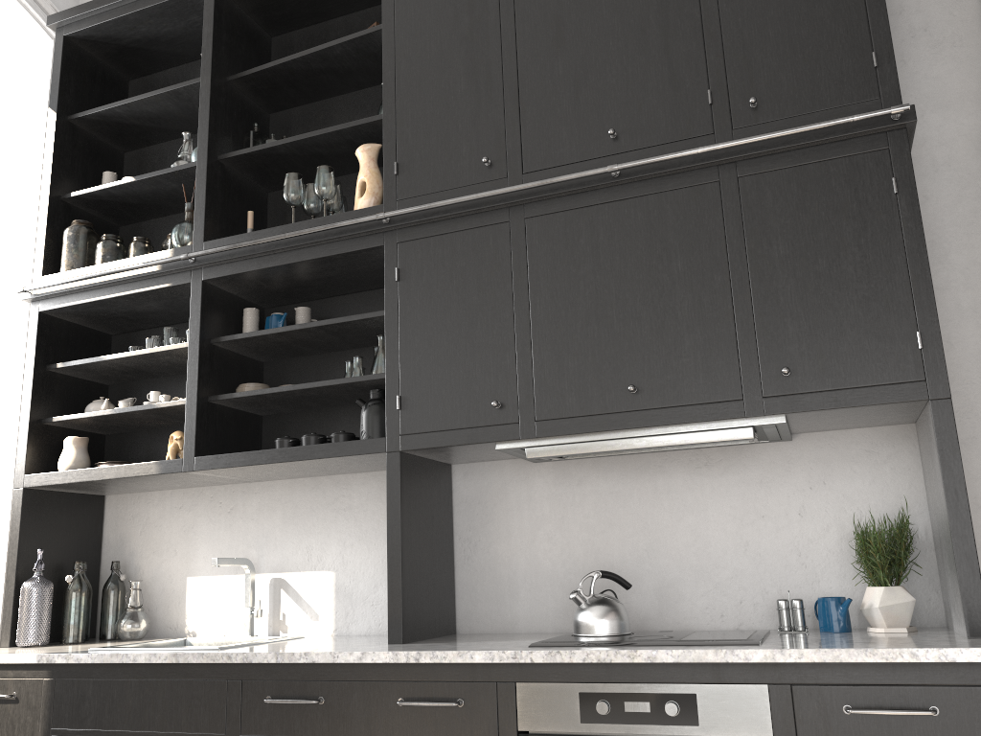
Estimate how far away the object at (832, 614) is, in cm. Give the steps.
Edge pixels: (814, 613), (849, 613)
True size ≈ 9.8 cm
Apparent size = 849 − 814 = 35 px
Focal length ≈ 850 px
Distance from the camera = focal length × true size ÷ apparent size = 850 × 9.8 ÷ 35 = 238.0 cm
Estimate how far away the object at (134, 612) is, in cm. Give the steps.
Edge pixels: (139, 581), (122, 640)
True size ≈ 23.6 cm
Apparent size = √((139 − 122)² + (640 − 581)²) = 61 px
Distance from the camera = focal length × true size ÷ apparent size = 850 × 23.6 ÷ 61 = 328.9 cm
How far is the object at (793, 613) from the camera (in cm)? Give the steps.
Edge pixels: (789, 598), (789, 632)
True size ≈ 9.7 cm
Apparent size = 632 − 598 = 34 px
Distance from the camera = focal length × true size ÷ apparent size = 850 × 9.7 ÷ 34 = 242.5 cm
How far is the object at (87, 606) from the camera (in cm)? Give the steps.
Edge pixels: (86, 561), (88, 639)
True size ≈ 30.4 cm
Apparent size = √((88 − 86)² + (639 − 561)²) = 78 px
Distance from the camera = focal length × true size ÷ apparent size = 850 × 30.4 ÷ 78 = 331.3 cm
